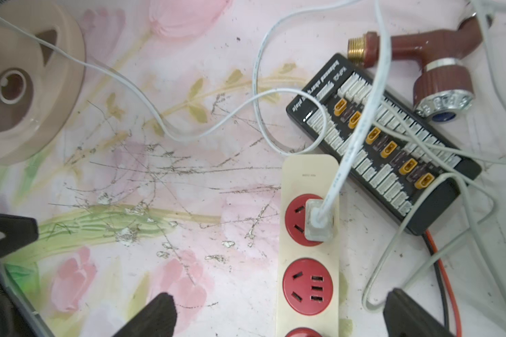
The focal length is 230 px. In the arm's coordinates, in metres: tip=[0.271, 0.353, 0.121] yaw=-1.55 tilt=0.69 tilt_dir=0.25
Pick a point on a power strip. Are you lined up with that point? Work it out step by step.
Power strip: at (308, 262)
Spot straight below the gripper: (298, 267)
Gap right in the image ≈ 0.007 m
Gap up in the image ≈ 0.004 m
Image right, in the arm's axes = (cos(yaw), sin(yaw)) = (cos(-1.55), sin(-1.55)) = (0.021, -1.000)
Image up, in the arm's axes = (-sin(yaw), cos(yaw)) = (1.000, 0.021)
Move = gap right × image right + gap up × image up = 0.007 × (0.021, -1.000) + 0.004 × (1.000, 0.021) = (0.004, -0.007) m
New position = tip + move = (0.271, 0.353) + (0.004, -0.007) = (0.275, 0.346) m
Distance to move = √(0.004² + (-0.007)²) = 0.008 m
Lined up (within 0.02 m)? 0.008 < 0.02, so yes
